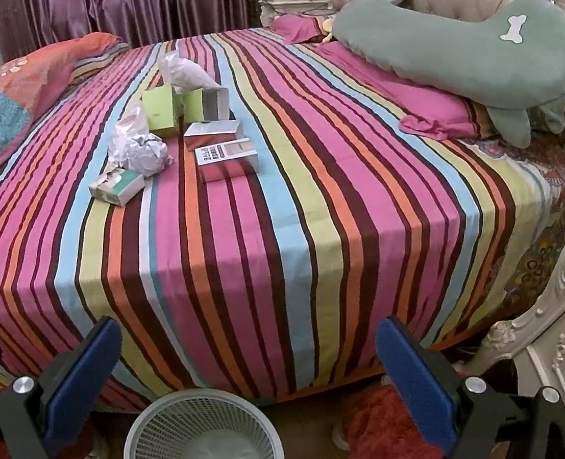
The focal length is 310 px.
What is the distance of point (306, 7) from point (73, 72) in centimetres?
141.0

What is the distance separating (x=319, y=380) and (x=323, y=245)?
293 millimetres

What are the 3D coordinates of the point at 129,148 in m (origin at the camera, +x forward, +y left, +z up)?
(0.386, 0.210, 0.113)

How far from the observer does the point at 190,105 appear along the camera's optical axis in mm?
477

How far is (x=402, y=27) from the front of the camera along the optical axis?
0.599m

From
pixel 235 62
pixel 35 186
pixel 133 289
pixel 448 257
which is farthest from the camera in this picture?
pixel 235 62

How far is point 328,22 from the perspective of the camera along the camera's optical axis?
1030 mm

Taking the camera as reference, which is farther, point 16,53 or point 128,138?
point 16,53

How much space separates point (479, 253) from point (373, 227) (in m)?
0.195

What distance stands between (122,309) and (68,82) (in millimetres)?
967

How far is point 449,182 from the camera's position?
391 mm

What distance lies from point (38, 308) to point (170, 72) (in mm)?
409

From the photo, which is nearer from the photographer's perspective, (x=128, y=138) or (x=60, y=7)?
(x=128, y=138)

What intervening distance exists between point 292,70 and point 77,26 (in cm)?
260.7

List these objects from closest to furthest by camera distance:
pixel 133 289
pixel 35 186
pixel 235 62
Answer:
pixel 133 289, pixel 35 186, pixel 235 62

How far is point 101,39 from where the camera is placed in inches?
45.03

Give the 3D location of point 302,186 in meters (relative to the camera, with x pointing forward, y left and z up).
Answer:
(0.388, -0.025, 0.053)

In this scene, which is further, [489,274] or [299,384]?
[299,384]

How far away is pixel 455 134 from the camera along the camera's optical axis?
1.587 feet

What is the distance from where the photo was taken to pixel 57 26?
6.061 feet

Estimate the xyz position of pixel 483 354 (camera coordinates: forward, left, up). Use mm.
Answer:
(510, -419, -251)

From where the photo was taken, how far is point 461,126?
0.476 metres

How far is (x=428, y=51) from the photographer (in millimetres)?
507
